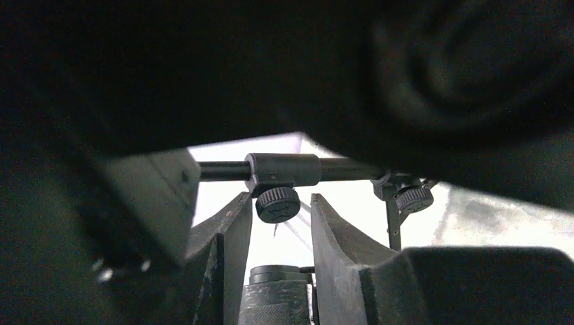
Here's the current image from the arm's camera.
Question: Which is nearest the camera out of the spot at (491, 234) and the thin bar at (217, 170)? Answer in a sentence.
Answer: Looking at the spot at (491, 234) and the thin bar at (217, 170), what sits nearer the lens is the thin bar at (217, 170).

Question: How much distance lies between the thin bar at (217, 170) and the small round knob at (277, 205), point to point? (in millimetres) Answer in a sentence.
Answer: Between the thin bar at (217, 170) and the small round knob at (277, 205), the distance is 32 millimetres.

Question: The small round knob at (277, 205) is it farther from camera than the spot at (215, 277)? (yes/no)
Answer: Yes

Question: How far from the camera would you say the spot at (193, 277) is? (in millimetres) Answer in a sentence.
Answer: The spot at (193, 277) sits 63 millimetres from the camera.

